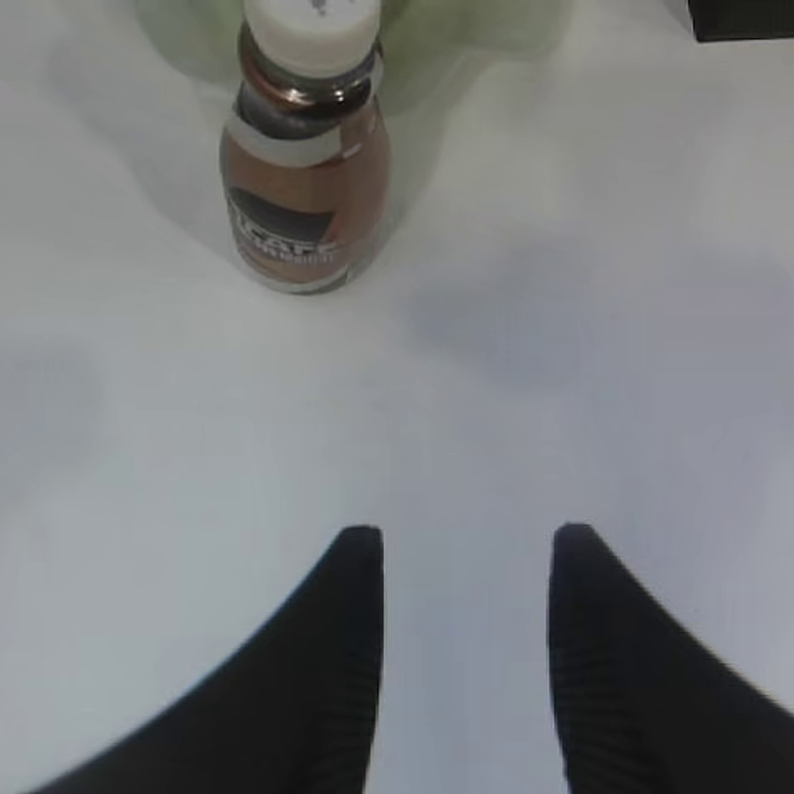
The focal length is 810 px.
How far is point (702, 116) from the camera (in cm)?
40.0
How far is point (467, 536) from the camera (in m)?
0.336
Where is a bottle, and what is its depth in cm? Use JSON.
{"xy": [306, 157], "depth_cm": 24.0}
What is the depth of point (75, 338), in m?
0.324
